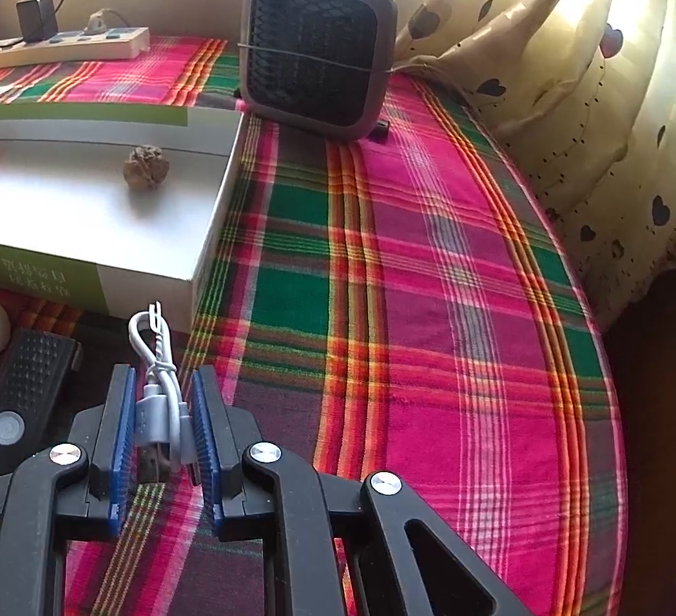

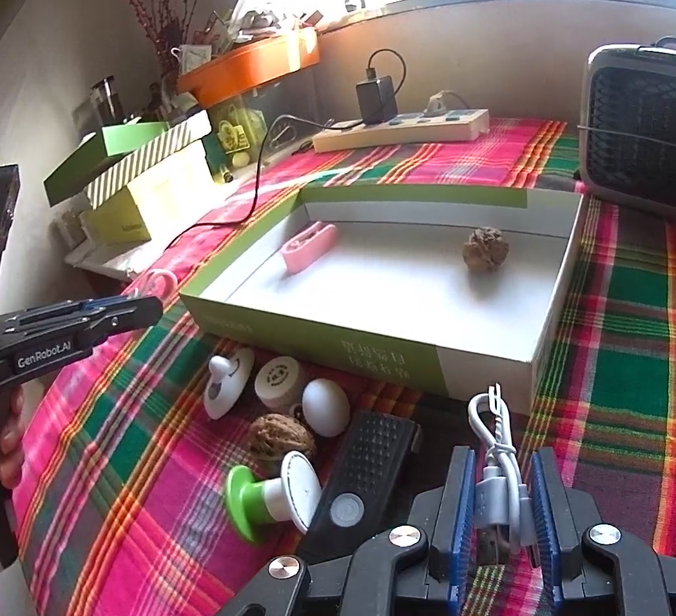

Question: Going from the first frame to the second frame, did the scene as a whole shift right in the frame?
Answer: yes

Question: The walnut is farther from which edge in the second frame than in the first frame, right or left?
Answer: left

